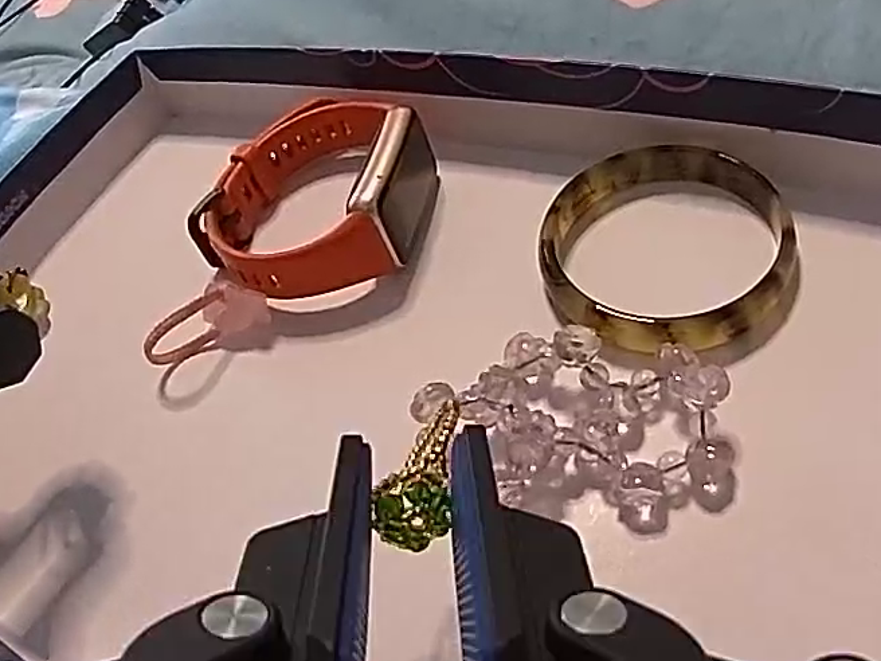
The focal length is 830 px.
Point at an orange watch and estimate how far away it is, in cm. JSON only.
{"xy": [382, 227], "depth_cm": 20.2}
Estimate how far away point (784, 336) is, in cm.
16.8
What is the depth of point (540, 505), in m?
0.159
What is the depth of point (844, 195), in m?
0.183
